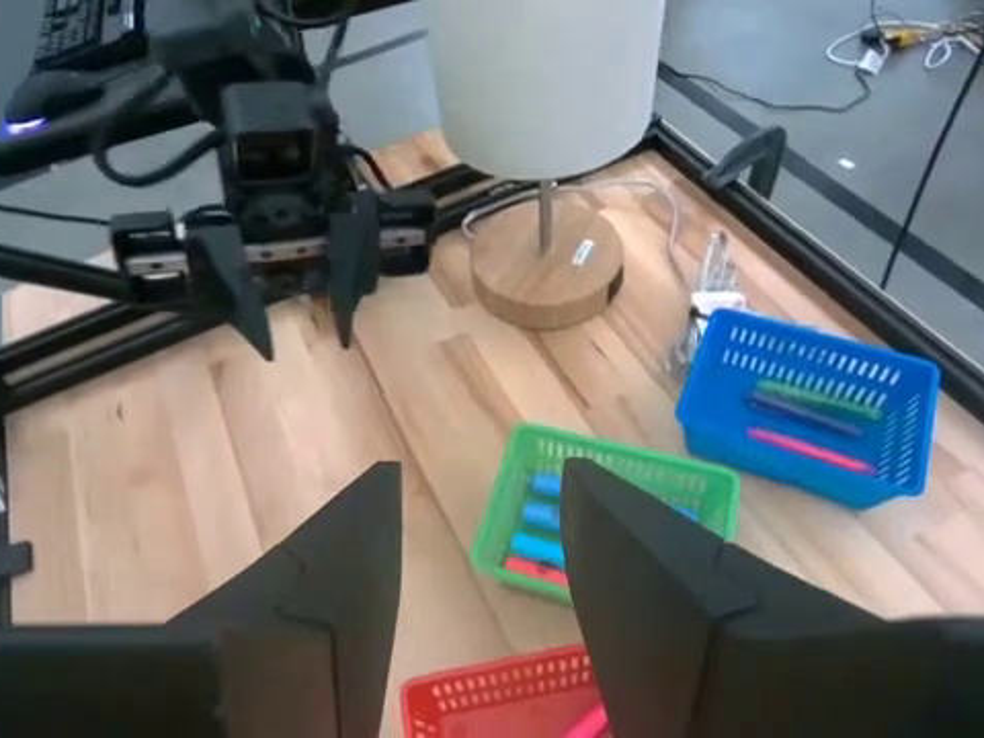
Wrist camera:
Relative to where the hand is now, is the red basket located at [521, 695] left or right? right
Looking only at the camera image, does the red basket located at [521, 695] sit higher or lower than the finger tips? lower
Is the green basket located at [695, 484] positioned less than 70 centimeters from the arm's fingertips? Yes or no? yes
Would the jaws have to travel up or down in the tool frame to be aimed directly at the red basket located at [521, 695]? down
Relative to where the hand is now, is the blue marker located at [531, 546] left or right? right
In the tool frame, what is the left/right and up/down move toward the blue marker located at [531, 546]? 7 centimeters right; 22 centimeters down
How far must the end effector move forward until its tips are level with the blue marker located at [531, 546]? 30 centimeters
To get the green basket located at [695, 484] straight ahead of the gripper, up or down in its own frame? down
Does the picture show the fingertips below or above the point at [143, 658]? above
